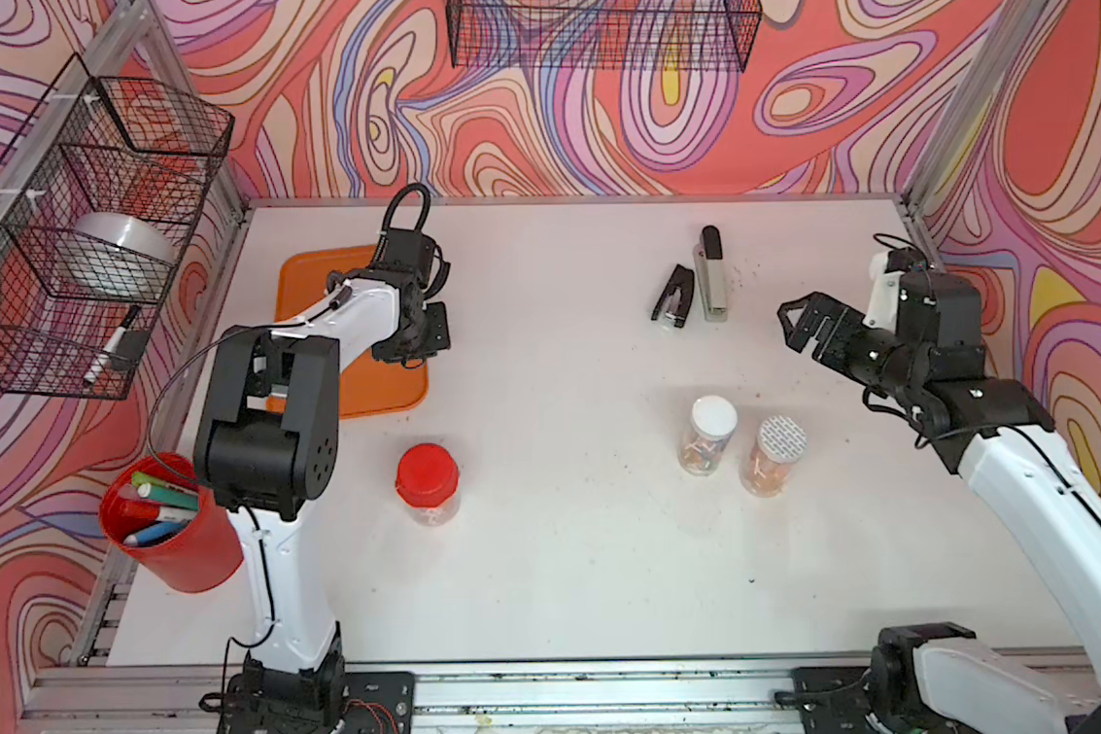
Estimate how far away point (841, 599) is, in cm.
83.2
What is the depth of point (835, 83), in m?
1.101
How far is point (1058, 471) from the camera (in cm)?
51.0
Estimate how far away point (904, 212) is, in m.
1.240
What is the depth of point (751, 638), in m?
0.801
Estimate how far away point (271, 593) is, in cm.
59.3
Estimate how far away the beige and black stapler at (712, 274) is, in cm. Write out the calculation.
True size ≈ 15.4 cm
Opposite edges: (705, 225), (719, 322)
Size in the image = √((719 - 705)² + (322 - 225)²) = 98 px
Focal length ≈ 710 px
Depth = focal length · true size / size in the image = 710 · 15.4 / 98 = 111.6 cm
